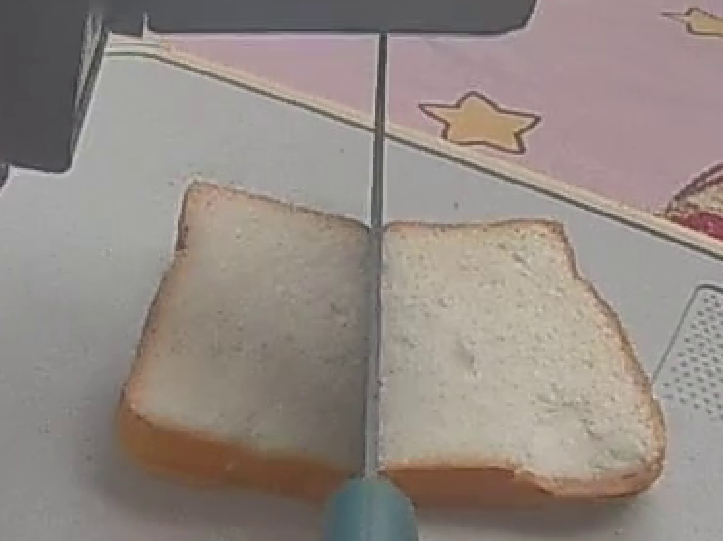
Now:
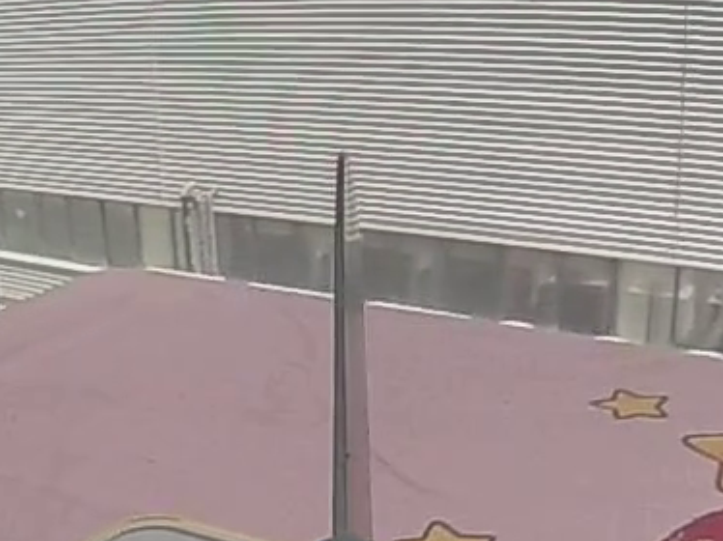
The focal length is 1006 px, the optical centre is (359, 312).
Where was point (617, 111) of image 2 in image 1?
out of view
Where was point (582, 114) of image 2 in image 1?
out of view
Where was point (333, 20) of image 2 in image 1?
out of view
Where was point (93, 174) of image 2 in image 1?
out of view
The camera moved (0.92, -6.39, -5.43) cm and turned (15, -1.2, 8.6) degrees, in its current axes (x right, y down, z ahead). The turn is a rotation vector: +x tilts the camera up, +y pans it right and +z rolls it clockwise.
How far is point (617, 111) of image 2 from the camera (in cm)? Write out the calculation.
Same point in image 1: out of view, so can't triangulate
Estimated depth ~ 95.8 cm
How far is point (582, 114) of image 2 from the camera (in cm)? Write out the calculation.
Same point in image 1: out of view, so can't triangulate
Estimated depth ~ 97.6 cm
